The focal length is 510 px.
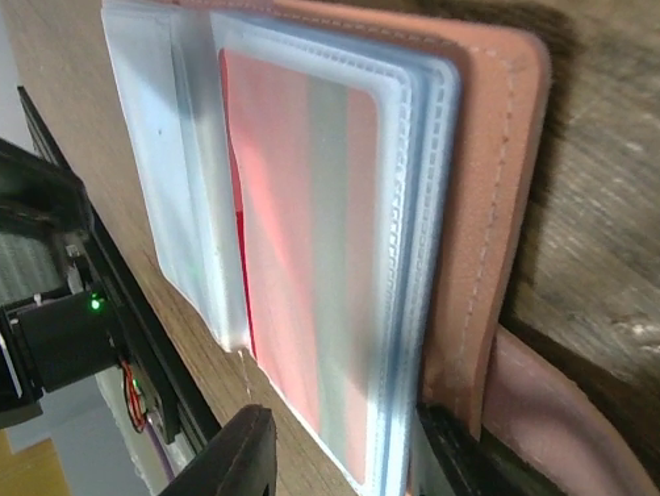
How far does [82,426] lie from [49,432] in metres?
0.195

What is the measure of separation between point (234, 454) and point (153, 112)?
0.335 ft

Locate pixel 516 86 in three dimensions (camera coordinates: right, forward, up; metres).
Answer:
(0.022, 0.060, 0.019)

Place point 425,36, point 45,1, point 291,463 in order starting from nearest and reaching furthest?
1. point 425,36
2. point 291,463
3. point 45,1

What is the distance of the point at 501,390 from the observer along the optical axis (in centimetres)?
7.9

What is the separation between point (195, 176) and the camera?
0.424ft

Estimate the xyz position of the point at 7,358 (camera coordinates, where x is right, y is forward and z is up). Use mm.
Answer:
(-209, 331, -72)

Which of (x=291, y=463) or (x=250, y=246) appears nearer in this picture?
(x=250, y=246)

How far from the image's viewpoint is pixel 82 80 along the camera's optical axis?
0.268m

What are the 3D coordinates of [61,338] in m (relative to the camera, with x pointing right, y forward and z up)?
(-0.185, 0.353, -0.063)

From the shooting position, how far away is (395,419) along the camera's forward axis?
96 mm

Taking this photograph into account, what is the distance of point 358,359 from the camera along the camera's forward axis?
0.096 m

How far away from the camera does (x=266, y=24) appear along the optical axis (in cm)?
9.2

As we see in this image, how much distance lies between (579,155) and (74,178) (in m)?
0.093

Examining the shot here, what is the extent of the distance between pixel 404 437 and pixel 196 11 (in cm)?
9.8

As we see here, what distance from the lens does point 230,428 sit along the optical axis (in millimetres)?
81

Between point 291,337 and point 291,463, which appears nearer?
point 291,337

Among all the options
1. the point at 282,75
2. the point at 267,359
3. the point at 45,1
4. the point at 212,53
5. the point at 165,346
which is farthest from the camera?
the point at 165,346

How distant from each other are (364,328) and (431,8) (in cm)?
5.2

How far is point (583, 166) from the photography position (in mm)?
60

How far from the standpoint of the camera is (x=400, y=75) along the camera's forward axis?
0.066 meters

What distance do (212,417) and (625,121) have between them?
0.935ft

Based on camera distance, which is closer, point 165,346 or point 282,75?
point 282,75
